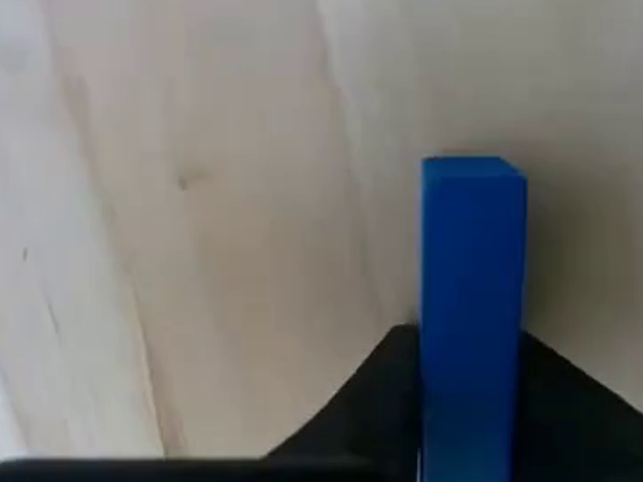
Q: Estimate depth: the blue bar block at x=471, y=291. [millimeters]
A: Roughly 79 mm from the viewpoint.
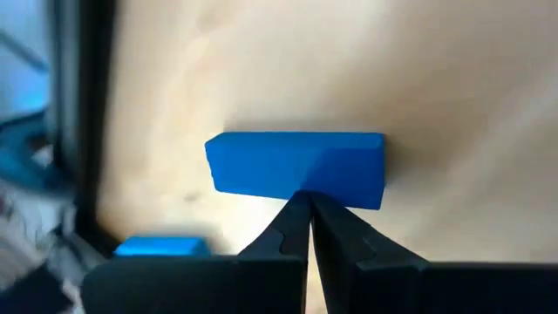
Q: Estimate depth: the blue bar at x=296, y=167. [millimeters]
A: Roughly 104 mm from the viewpoint.
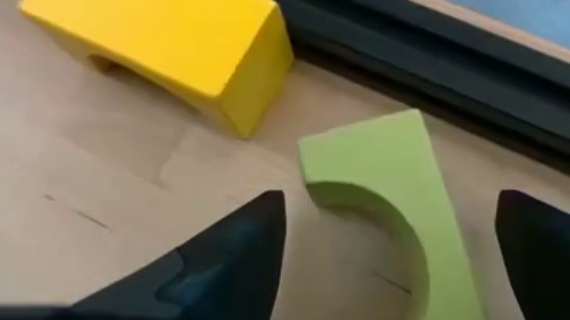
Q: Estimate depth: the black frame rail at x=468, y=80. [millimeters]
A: Roughly 112 mm from the viewpoint.
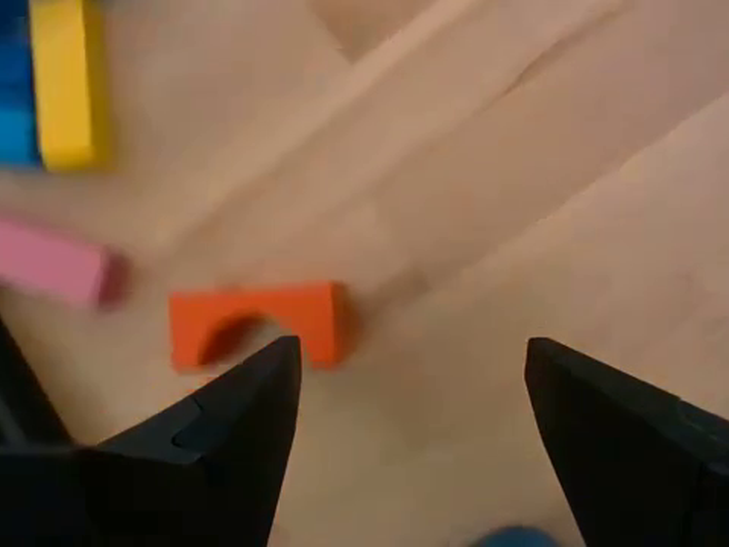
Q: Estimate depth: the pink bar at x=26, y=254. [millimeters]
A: Roughly 197 mm from the viewpoint.
